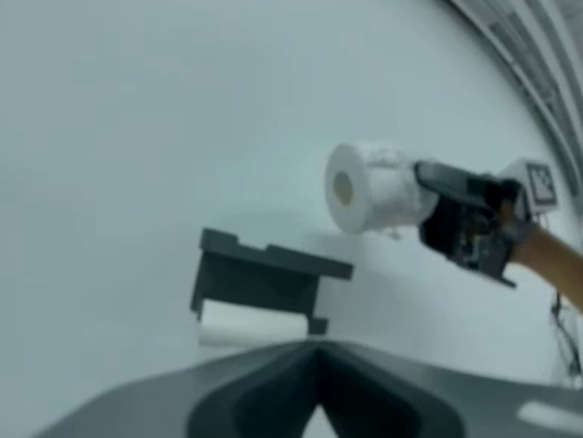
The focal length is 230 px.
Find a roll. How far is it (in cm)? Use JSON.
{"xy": [372, 192], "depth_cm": 21.8}
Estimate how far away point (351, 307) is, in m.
0.360
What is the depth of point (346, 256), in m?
0.369
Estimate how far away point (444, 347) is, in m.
0.451
